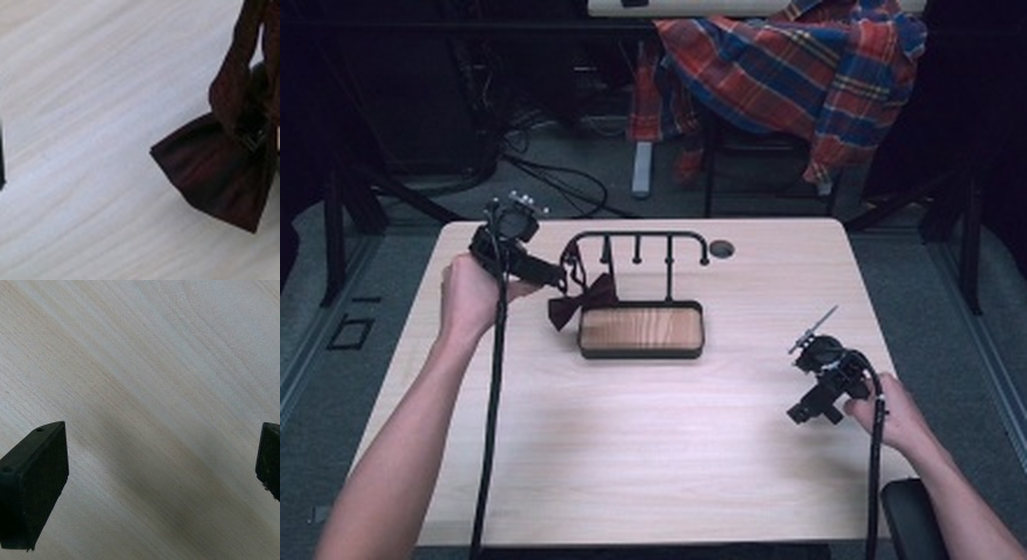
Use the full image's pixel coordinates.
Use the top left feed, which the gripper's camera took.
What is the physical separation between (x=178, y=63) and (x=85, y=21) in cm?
6.6

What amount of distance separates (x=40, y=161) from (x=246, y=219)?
0.423 feet

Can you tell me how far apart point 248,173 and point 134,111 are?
3.69 inches

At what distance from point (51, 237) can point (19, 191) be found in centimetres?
3.3

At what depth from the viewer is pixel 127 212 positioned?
0.916 feet

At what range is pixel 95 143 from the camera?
29.1 cm

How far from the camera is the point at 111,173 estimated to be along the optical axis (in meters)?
0.29

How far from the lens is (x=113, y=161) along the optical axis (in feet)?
0.94

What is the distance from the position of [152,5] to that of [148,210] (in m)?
0.12

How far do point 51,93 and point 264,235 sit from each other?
5.83 inches

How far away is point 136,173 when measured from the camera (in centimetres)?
28.3

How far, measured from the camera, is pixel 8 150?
11.82 inches

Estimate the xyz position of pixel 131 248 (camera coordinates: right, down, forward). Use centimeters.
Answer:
(-0.4, 5.9, 27.5)

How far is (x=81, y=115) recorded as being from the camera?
0.30 metres

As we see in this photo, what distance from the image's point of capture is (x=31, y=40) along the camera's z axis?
1.031 feet

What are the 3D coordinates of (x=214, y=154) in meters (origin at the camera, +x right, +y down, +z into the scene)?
(0.033, 0.006, 0.223)

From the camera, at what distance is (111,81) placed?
29.8 cm

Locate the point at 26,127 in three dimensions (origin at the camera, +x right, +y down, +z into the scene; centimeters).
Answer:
(-6.8, -0.8, 30.1)
